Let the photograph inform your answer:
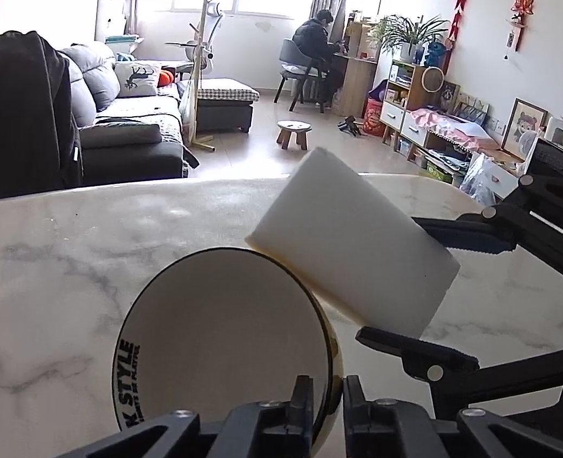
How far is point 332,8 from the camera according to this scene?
14.682ft

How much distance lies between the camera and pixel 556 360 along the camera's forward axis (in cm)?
12.2

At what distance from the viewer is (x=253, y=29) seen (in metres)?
4.50

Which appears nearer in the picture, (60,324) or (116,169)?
(60,324)

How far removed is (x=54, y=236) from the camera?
366mm

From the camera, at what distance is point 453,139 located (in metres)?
2.61

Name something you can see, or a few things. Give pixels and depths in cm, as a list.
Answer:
- bowl (214, 333): 16.6 cm
- desk (41, 263): 32.5 cm

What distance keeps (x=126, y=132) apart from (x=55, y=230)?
2.870ft

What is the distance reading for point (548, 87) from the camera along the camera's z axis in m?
2.08

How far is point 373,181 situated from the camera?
56.6cm

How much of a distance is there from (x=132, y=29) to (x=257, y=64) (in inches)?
62.83

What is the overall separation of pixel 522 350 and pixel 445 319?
7.4cm

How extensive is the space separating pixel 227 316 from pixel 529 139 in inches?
102.96

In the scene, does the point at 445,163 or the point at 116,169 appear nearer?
the point at 116,169

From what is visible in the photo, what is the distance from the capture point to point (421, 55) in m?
3.10

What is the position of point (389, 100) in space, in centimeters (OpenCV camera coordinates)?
(95.4, -120.6, 347.8)

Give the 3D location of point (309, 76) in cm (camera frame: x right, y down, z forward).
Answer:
(26.5, -168.6, 420.4)

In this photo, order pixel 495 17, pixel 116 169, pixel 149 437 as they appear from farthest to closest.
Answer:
pixel 495 17
pixel 116 169
pixel 149 437
